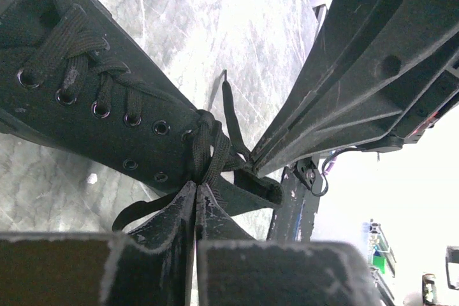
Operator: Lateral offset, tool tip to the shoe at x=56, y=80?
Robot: Left by 6.2 centimetres.
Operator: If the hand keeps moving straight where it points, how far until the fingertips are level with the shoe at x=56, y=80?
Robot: 2.1 centimetres.
